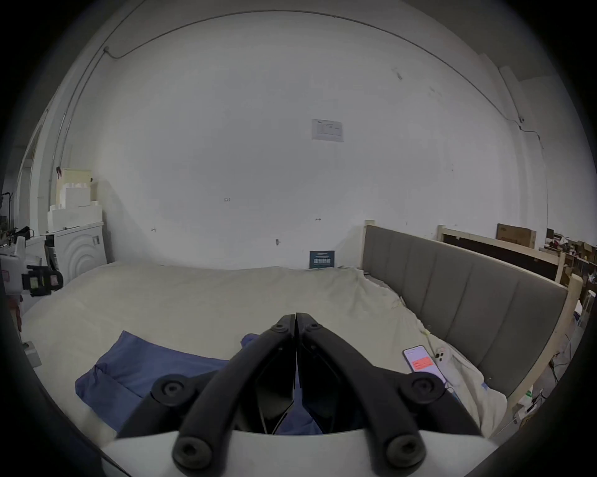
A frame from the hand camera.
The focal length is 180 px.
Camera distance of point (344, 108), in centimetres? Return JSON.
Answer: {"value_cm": 104.7}
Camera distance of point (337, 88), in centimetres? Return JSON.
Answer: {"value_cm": 100.7}
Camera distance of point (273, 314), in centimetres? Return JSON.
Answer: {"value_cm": 63.2}
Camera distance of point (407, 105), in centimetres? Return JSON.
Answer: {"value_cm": 106.0}
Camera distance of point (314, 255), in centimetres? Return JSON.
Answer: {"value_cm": 121.6}
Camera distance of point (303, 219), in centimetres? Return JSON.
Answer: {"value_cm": 116.8}
